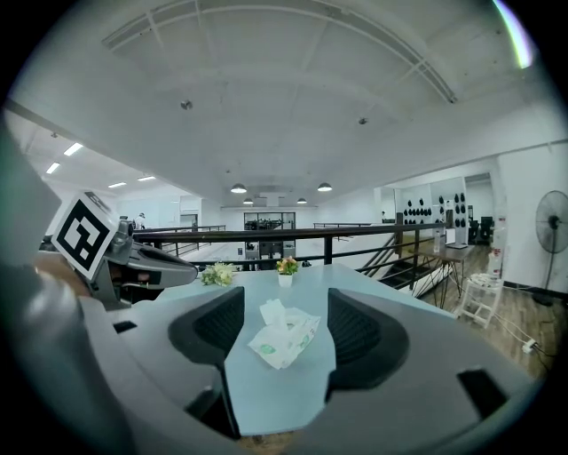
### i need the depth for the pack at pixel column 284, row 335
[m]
~0.263 metres.

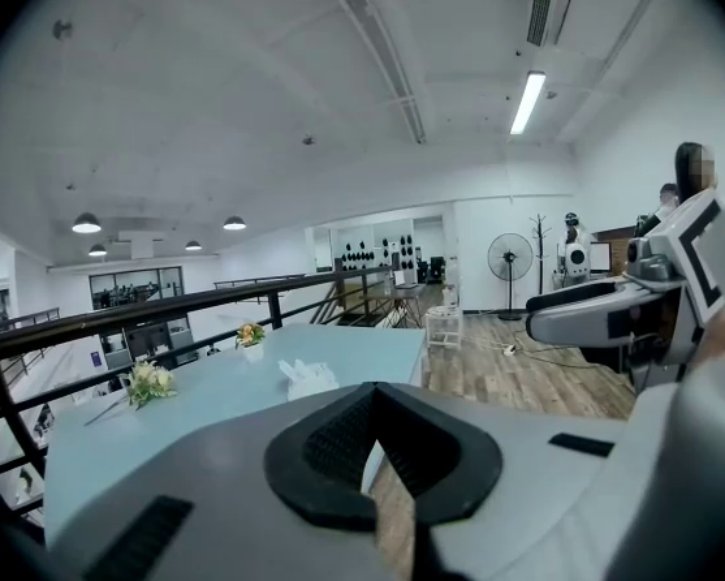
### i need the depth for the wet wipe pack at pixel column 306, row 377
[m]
~0.446 metres.

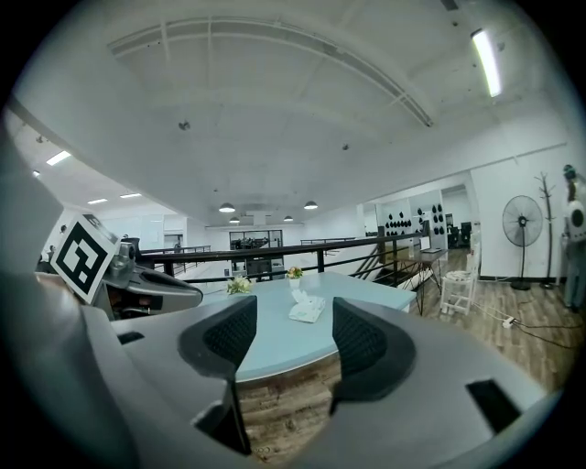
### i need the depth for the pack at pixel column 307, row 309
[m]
~0.507 metres.

